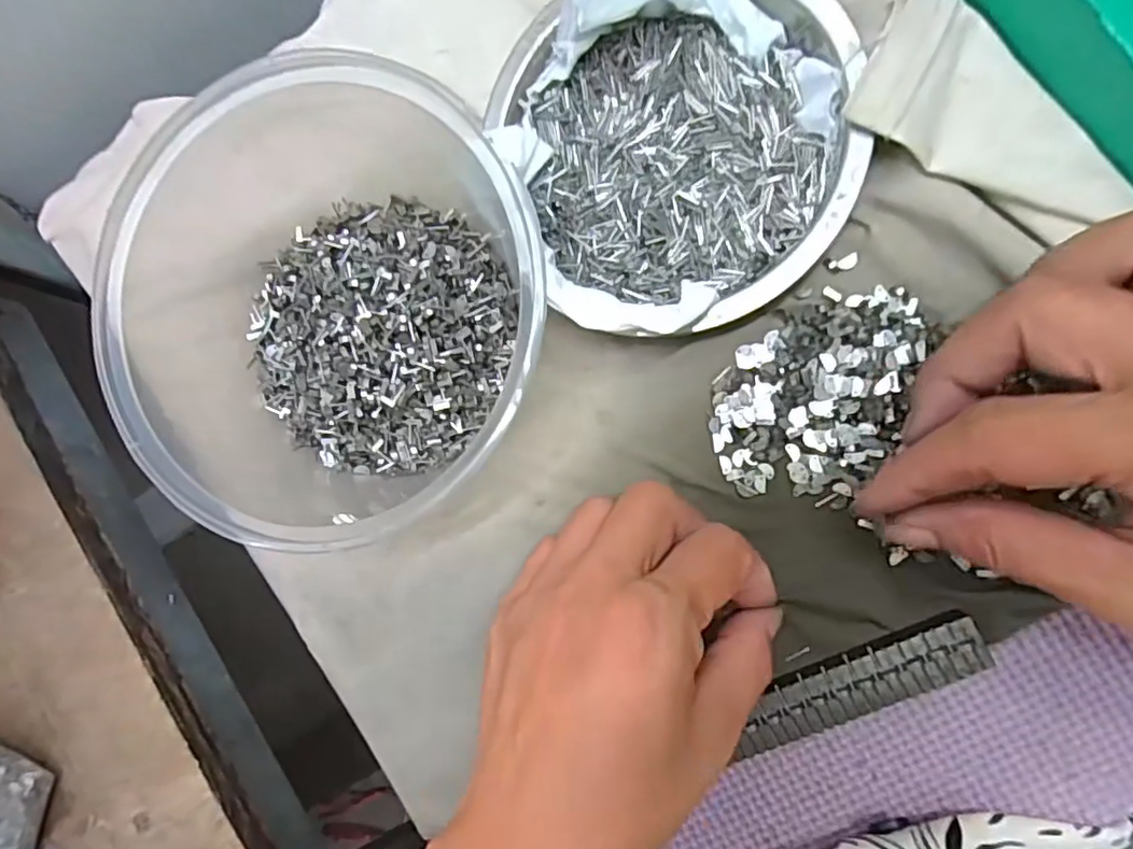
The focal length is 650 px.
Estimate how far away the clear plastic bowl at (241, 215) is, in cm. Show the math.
Edges: (317, 47), (317, 551)
Physical size ≈ 16.6 cm
Apparent size = 551 - 47 = 504 px
Depth = focal length * physical size / apparent size = 650 * 16.6 / 504 = 21.4 cm
